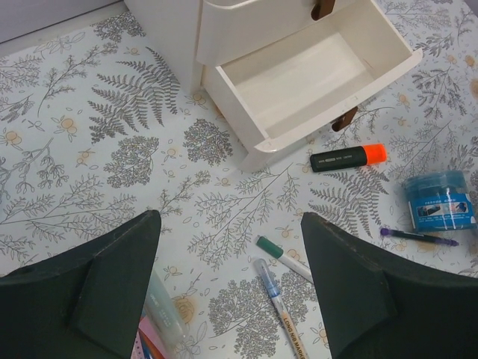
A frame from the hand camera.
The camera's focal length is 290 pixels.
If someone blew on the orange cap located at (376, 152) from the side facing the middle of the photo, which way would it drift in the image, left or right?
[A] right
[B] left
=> [A]
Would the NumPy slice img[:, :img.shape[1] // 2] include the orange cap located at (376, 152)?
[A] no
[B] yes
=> [A]
